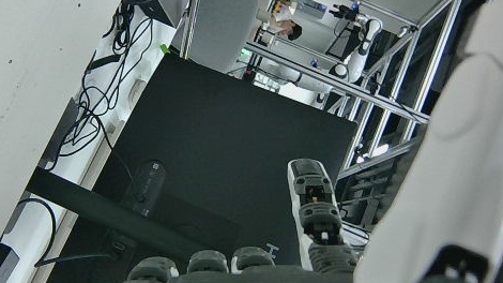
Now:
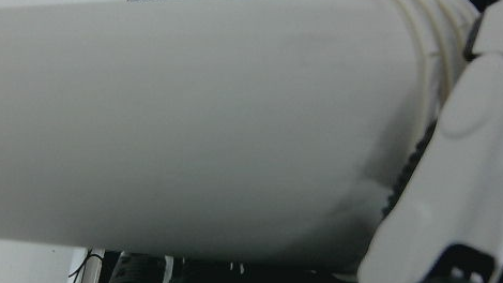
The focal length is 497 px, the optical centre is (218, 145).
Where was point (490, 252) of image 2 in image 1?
on the gripper
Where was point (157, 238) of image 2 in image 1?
out of view
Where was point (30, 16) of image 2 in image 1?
out of view
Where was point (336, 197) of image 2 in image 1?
out of view
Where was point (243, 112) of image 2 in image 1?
out of view
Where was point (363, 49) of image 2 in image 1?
out of view
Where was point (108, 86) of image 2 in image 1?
out of view
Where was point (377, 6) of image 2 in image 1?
out of view
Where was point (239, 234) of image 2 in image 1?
out of view
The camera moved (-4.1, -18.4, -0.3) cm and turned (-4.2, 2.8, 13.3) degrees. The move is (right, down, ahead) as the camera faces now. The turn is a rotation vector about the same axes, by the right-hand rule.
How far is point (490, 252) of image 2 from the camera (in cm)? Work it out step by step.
In image 1: it moves with the camera, so can't triangulate
Depth ~ 7.4 cm
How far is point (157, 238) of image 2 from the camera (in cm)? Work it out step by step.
In image 1: out of view, so can't triangulate
Depth ~ 11.7 cm
